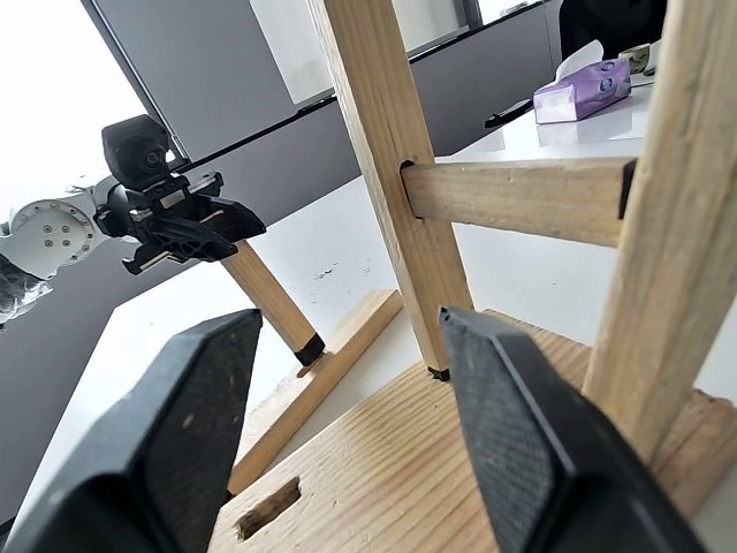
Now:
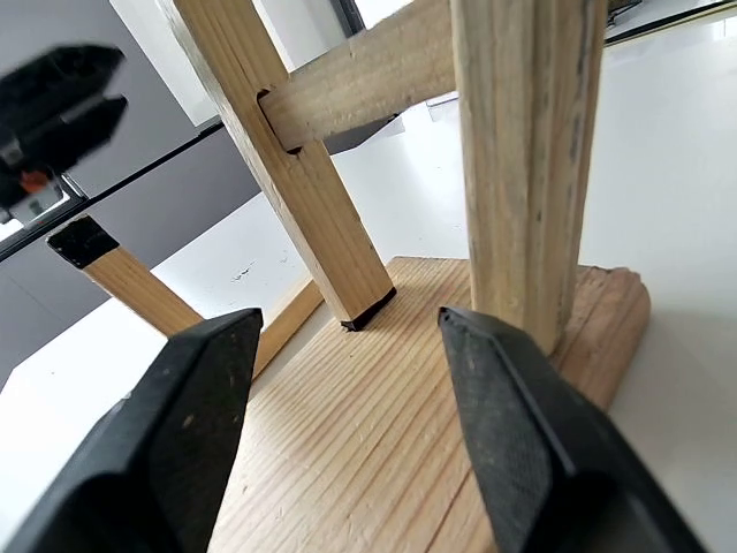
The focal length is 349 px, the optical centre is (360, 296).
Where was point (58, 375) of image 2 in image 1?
[156, 327]
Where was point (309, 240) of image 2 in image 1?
[418, 295]
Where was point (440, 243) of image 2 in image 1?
[532, 298]
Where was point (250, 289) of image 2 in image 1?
[332, 293]
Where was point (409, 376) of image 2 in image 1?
hidden
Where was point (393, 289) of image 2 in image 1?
hidden
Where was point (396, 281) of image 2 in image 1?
hidden
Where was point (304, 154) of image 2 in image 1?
[430, 220]
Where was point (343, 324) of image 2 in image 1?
[430, 370]
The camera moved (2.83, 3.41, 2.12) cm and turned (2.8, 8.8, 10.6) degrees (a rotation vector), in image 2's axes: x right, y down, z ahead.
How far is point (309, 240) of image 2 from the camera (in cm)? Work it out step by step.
Same point in image 1: (418, 295)
Lens distortion: small
With the camera's turn undone = (418, 295) rotated by (-2.8, -8.8, -10.6) degrees = (365, 306)
Parallax in y = 306 - 240 = 66 px
Pixels from centre = 306 - 296 = 10 px
Depth = (focal length * move down - pixels from centre * move ahead) / parallax = (349 * 3.41 - 10 * 2.12) / 66 = (1190.09 - 21.2) / 66 = 1168.89 / 66 = 17.7 cm
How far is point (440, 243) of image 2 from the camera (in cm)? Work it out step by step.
Same point in image 1: (532, 298)
Lens distortion: small
With the camera's turn undone = (532, 298) rotated by (-2.8, -8.8, -10.6) degrees = (469, 289)
Parallax in y = 289 - 243 = 46 px
Pixels from centre = 289 - 296 = -7 px
Depth = (focal length * move down - pixels from centre * move ahead) / parallax = (349 * 3.41 - (-7) * 2.12) / 46 = (1190.09 - (-14.84)) / 46 = 1204.93 / 46 = 26.2 cm
